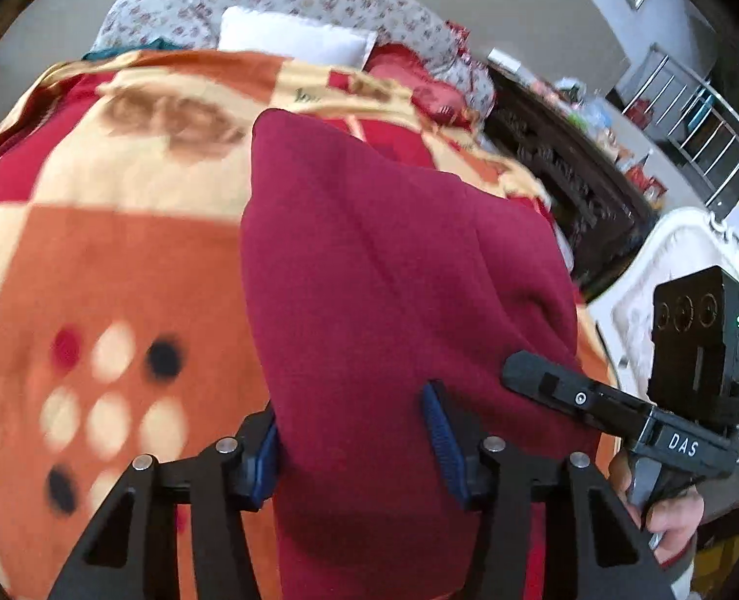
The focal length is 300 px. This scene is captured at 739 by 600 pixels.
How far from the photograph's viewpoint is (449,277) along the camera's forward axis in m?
0.14

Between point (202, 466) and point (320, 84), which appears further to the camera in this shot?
point (320, 84)

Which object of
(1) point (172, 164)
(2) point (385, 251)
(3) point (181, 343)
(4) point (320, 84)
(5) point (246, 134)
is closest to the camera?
(2) point (385, 251)

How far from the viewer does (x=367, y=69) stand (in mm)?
657

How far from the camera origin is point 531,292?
0.483 feet

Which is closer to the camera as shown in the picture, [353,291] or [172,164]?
[353,291]

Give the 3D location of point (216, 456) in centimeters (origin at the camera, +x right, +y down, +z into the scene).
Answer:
(-4.2, 4.3, 6.7)

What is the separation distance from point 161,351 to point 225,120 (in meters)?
0.26

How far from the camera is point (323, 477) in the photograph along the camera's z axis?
0.09 meters

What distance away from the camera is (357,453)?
92 mm

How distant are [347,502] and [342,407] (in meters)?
0.03

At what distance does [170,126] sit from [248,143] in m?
0.09

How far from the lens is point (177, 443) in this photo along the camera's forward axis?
0.14 meters

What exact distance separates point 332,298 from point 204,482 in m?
0.08

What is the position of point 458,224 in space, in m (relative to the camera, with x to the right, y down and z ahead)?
(0.047, -0.040, 0.153)

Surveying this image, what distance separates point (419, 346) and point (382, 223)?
60 millimetres

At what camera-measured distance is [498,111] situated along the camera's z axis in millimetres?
1049

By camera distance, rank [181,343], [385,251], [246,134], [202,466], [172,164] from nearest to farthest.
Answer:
[202,466]
[385,251]
[181,343]
[172,164]
[246,134]

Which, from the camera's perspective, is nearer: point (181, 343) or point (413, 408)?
point (413, 408)

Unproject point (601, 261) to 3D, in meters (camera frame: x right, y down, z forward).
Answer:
(0.791, -0.137, 0.793)

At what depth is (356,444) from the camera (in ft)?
0.30

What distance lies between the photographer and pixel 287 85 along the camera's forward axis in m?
0.37

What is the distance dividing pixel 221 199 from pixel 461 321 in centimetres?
20.3
